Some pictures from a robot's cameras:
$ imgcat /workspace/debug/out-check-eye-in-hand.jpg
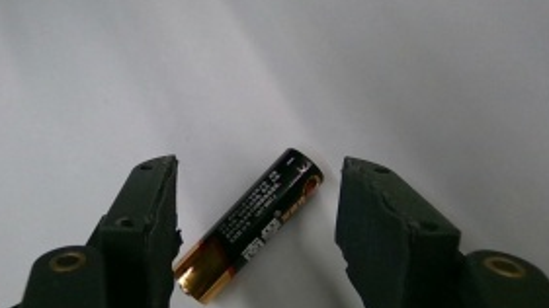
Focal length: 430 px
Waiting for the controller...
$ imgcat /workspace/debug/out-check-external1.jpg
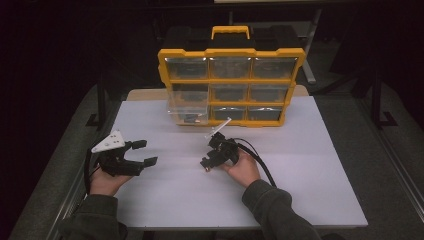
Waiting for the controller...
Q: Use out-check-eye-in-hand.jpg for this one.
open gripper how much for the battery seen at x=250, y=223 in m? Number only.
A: 0.013
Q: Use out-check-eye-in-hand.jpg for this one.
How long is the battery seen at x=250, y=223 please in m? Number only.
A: 0.049
